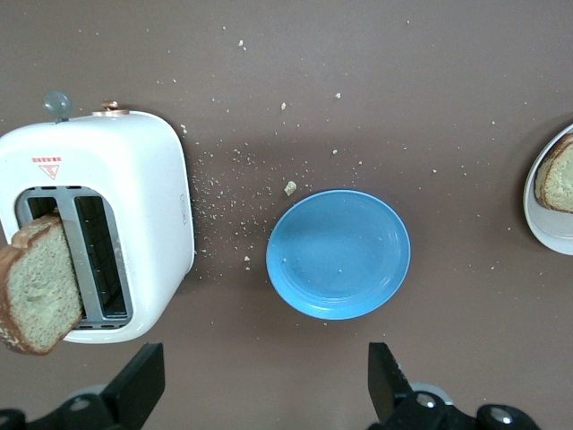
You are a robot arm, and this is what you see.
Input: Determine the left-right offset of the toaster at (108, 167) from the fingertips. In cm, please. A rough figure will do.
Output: 14 centimetres to the left
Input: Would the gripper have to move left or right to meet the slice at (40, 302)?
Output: Left
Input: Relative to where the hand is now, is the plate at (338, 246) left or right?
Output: Right
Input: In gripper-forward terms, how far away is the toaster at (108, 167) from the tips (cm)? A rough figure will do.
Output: 14 centimetres
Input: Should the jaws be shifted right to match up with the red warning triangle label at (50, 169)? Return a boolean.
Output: False
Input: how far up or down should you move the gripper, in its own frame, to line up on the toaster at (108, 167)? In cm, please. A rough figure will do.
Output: 9 centimetres up
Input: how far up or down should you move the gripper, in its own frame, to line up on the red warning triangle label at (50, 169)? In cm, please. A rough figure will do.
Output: 9 centimetres up
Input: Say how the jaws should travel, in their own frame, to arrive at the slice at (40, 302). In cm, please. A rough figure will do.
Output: 20 centimetres to the left / 2 centimetres down / 13 centimetres forward
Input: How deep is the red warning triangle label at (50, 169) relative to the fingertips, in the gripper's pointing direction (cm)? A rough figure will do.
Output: 13 centimetres
